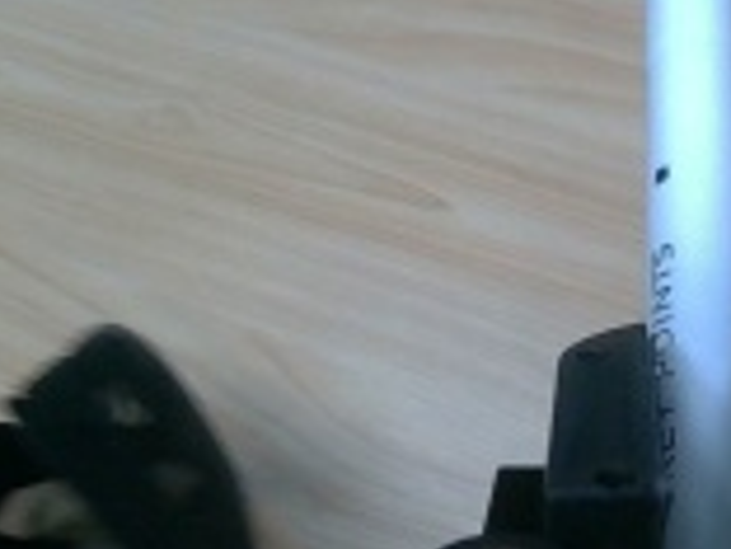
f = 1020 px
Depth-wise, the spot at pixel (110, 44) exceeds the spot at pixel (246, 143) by 49 mm.
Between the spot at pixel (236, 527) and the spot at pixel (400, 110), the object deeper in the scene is the spot at pixel (400, 110).
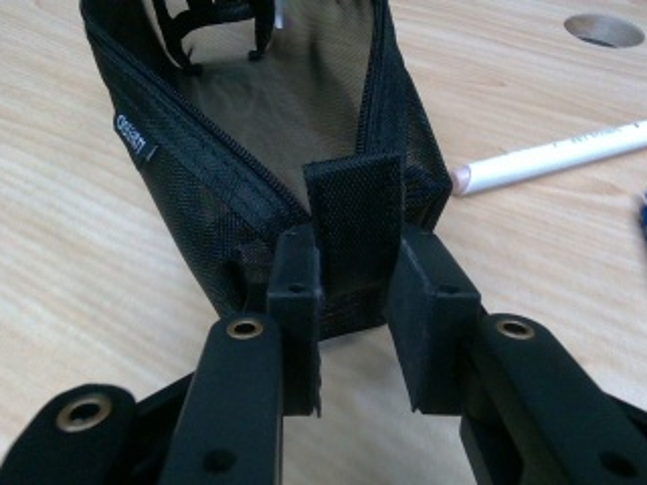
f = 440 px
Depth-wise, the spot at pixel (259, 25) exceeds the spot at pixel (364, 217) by 167 mm.
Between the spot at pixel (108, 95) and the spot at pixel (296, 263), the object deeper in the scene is the spot at pixel (108, 95).
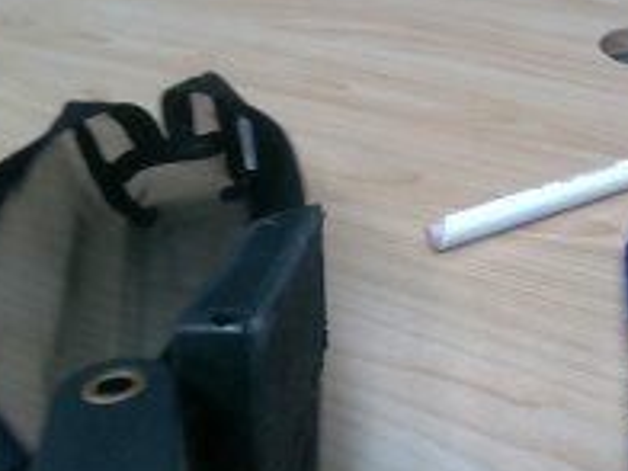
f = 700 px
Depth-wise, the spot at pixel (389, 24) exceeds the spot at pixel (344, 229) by 142 mm.
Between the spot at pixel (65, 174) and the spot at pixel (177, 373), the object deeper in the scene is the spot at pixel (65, 174).
